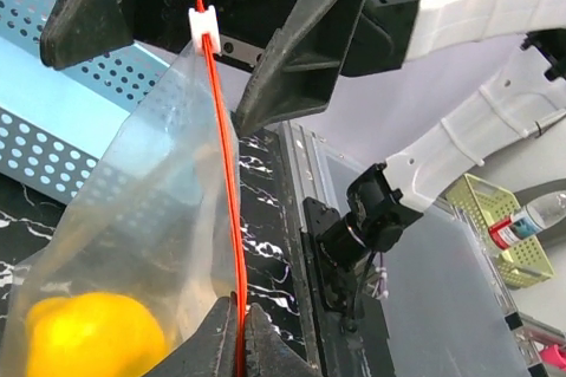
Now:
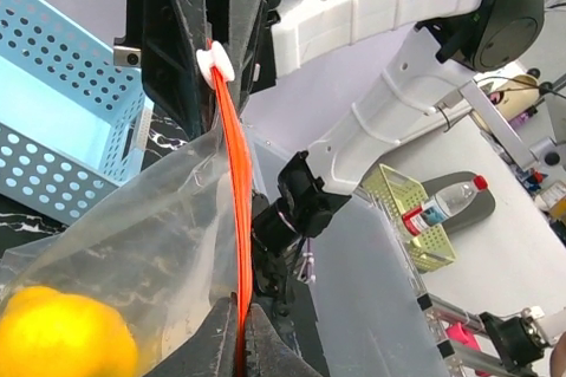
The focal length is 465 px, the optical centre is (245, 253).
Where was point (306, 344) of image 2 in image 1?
[376, 361]
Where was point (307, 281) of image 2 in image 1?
[379, 297]
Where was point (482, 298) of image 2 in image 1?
out of view
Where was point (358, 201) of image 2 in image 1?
[439, 214]
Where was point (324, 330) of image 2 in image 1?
[396, 347]
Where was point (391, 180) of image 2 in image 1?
[478, 190]
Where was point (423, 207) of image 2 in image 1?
[512, 219]
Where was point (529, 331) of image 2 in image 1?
out of view
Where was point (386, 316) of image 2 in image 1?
[468, 335]
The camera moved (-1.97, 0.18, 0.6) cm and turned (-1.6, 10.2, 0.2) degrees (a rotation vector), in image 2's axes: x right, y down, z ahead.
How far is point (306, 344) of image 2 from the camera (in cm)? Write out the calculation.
In image 1: (376, 361)
Lens distortion: small
With the camera's turn undone = (376, 361) rotated by (1.6, -10.2, -0.2) degrees = (290, 344)
Shift in x = 290 - 306 = -16 px
Pixels from centre = 290 - 245 = 45 px
Depth = (focal length * move right - pixels from centre * move ahead) / shift = (465 * (-1.97) - 45 * 0.6) / (-16) = (-916.05 - 27) / (-16) = -943.05 / (-16) = 58.9 cm
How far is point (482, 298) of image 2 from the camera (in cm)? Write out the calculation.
In image 1: out of view, so can't triangulate
Depth: about 224.6 cm
